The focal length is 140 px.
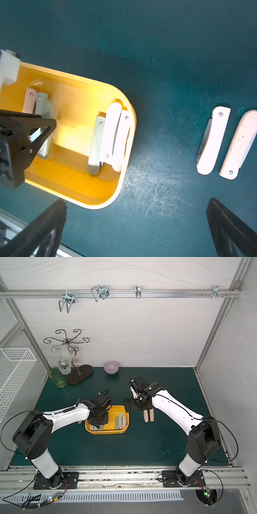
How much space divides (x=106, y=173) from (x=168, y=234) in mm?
144

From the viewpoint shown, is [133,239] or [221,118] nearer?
[221,118]

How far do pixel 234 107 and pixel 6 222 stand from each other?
0.51m

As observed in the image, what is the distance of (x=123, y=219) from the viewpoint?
0.879 ft

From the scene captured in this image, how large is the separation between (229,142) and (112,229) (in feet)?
0.82

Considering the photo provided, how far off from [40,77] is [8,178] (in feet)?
0.57

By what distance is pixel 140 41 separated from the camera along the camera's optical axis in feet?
0.76

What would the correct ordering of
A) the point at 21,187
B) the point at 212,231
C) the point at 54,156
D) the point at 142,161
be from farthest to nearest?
the point at 21,187
the point at 54,156
the point at 142,161
the point at 212,231

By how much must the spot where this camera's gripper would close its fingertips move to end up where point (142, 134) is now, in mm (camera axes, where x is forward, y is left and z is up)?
(148, -22, 41)

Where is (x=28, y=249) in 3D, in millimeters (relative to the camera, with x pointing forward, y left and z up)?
(65, 44, -50)

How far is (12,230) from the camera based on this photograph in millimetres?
333

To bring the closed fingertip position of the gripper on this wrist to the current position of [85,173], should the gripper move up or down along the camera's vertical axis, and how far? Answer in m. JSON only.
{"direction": "down", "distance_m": 0.027}

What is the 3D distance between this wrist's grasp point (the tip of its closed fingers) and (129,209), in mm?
188

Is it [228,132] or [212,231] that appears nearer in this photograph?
[212,231]

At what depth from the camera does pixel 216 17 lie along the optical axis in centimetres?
20.3

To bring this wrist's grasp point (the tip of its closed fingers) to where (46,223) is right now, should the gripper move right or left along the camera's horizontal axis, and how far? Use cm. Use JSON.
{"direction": "left", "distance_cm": 4.5}

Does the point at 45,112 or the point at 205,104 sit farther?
the point at 45,112

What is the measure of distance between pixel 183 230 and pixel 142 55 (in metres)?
0.28

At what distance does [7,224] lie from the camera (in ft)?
1.09

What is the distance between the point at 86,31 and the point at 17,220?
1.324ft

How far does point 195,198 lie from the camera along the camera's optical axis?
0.764ft

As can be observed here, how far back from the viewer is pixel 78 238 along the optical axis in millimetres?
297

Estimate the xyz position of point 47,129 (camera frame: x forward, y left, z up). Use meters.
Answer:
(0.223, 0.124, -0.002)

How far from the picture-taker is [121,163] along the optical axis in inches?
9.69

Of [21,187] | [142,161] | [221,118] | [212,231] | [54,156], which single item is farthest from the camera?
[21,187]

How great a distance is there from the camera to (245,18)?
194 millimetres

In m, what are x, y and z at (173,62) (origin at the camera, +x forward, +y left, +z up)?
(0.222, -0.070, 0.095)
